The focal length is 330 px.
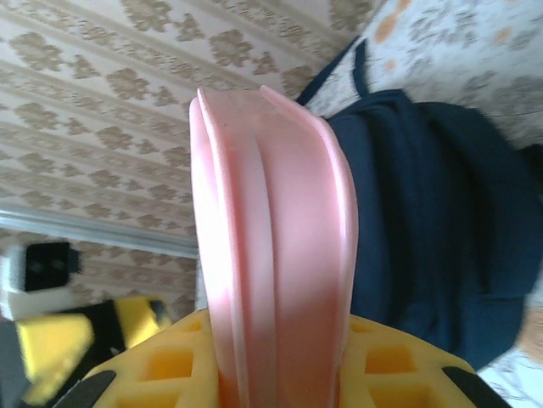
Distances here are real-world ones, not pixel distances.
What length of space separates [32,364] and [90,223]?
2.581 ft

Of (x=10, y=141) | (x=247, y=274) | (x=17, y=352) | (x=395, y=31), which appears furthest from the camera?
(x=10, y=141)

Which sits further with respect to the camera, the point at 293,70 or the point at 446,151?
the point at 293,70

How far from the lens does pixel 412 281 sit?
0.26 meters

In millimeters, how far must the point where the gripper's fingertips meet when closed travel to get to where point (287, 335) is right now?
42

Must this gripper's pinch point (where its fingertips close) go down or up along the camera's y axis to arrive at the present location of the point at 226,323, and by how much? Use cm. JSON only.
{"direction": "up", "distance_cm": 1.7}

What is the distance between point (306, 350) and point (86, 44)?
24.25 inches

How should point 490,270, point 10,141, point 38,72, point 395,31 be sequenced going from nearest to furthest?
point 490,270 < point 395,31 < point 38,72 < point 10,141

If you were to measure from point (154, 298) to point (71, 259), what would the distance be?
0.269ft

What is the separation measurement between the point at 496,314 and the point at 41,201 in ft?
3.10

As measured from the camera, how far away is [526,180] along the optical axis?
22.8 centimetres

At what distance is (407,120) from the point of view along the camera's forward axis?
0.969 feet

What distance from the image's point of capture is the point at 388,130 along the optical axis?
1.001ft

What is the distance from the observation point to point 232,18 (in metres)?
0.50

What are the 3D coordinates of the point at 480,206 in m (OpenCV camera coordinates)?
(0.157, 0.002, 0.249)

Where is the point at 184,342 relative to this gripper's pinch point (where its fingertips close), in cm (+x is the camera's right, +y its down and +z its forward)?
(-2.1, -0.5, -2.0)

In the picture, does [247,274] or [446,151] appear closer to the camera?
[247,274]

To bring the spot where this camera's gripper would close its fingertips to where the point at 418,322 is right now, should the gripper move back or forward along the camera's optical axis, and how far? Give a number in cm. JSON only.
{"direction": "forward", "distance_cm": 16.0}

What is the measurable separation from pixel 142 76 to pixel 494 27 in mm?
511

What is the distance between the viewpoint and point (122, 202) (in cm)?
85.0

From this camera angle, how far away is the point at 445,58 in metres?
0.35

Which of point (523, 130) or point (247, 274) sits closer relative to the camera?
point (247, 274)

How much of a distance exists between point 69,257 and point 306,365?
11.12 inches

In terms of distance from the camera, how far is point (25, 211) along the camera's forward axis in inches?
32.63

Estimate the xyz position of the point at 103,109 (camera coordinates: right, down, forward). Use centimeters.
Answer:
(-32.1, -17.7, 61.7)

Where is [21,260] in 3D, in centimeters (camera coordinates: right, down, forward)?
(-20.0, 4.5, 26.0)

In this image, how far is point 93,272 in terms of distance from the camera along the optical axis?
87.1cm
